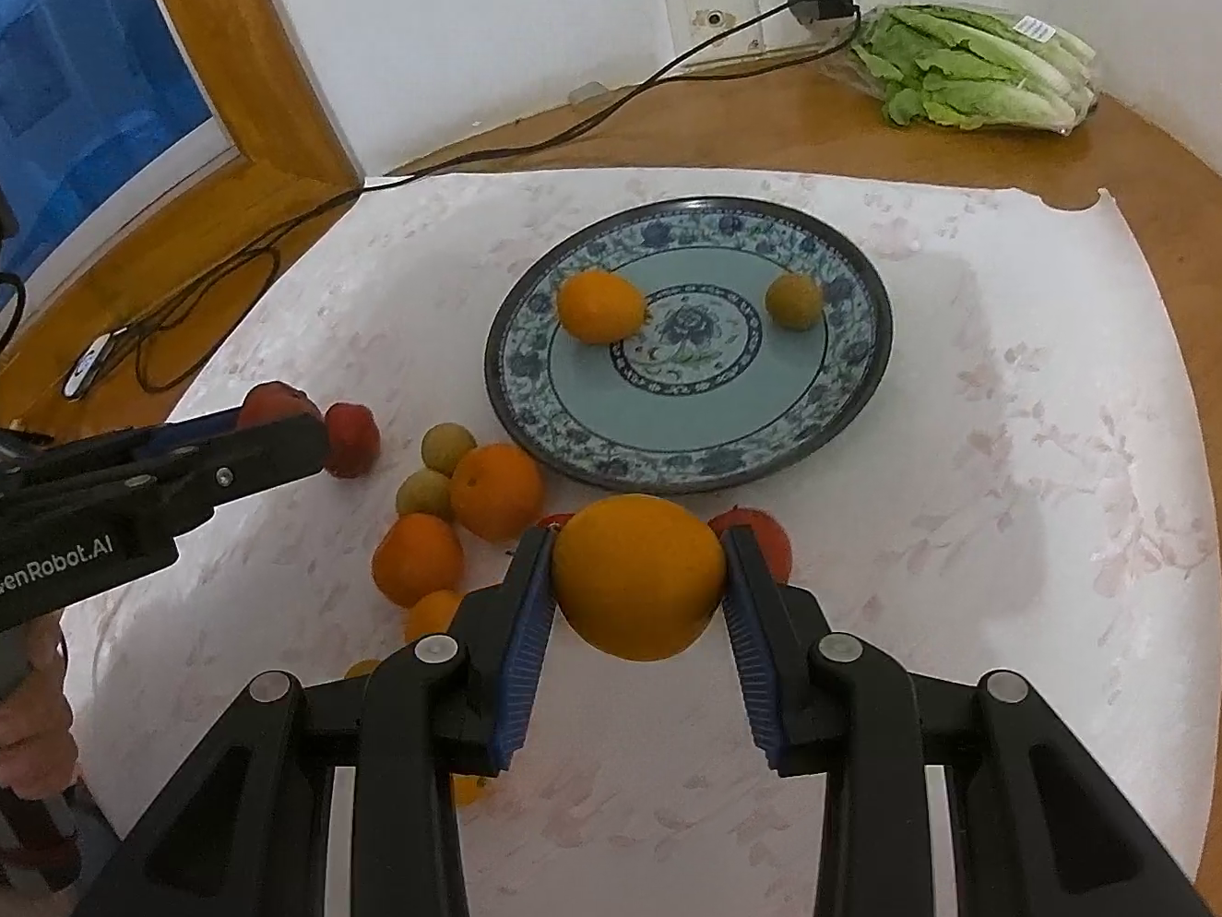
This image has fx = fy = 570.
If this photo were cropped to just its left half, would most of the small yellow fruit at <797, 303> survive the crop?
Options: no | yes
no
Which direction should the small yellow fruit at <797, 303> be pushed, away from the camera or toward the camera, so it ends up the same distance from the lens as the orange at <638, 568>?
Options: away from the camera | toward the camera
toward the camera
First claim: the orange at <638, 568> is nearer the camera than the small yellow fruit at <797, 303>. Second claim: the small yellow fruit at <797, 303> is nearer the camera than the orange at <638, 568>. Which is false, the first claim or the second claim?
Options: the second claim | the first claim
the second claim
